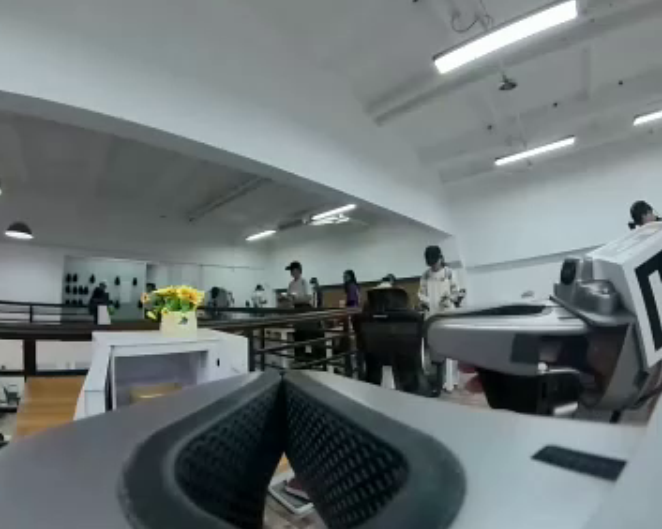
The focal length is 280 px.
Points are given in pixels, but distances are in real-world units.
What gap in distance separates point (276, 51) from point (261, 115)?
0.90 m

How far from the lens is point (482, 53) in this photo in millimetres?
1752

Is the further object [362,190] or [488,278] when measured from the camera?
[488,278]

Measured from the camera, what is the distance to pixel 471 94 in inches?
131.15

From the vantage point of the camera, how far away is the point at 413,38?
245.8cm

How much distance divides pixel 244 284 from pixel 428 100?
18.202 feet

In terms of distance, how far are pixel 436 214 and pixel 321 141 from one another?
2.87 metres

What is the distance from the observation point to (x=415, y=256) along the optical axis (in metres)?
6.02

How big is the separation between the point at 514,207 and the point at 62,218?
894.3cm

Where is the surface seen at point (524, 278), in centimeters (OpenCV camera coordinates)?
(353.6, 31.4, 483.0)

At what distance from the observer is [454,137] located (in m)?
4.35

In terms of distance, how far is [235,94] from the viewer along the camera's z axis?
1.88 metres

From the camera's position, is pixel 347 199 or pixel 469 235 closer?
pixel 347 199

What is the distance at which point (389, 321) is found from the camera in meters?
1.94

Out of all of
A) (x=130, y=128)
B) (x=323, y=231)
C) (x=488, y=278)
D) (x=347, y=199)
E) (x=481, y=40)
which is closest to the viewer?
(x=130, y=128)

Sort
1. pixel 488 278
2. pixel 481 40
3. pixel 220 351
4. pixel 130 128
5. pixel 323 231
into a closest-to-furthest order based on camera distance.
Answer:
pixel 220 351 < pixel 130 128 < pixel 481 40 < pixel 488 278 < pixel 323 231

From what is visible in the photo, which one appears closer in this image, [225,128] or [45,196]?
[225,128]

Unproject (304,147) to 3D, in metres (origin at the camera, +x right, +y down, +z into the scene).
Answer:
(-0.221, -1.062, 2.418)

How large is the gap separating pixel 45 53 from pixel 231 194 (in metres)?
4.34

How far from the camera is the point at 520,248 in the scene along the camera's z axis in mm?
4834

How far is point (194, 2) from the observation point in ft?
5.24

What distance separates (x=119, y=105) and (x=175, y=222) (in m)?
5.45

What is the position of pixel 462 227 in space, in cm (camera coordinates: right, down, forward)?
(257.1, -67.3, 536.5)
